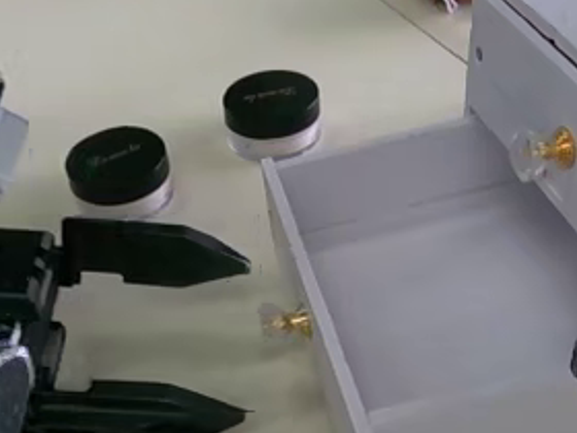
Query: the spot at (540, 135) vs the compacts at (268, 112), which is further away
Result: compacts at (268, 112)
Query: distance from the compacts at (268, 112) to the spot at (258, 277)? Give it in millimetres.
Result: 110
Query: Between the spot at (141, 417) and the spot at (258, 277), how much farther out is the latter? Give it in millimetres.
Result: 84
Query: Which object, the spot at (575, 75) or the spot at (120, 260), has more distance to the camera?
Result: spot at (120, 260)
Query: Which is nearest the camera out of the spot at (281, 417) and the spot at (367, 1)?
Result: spot at (281, 417)
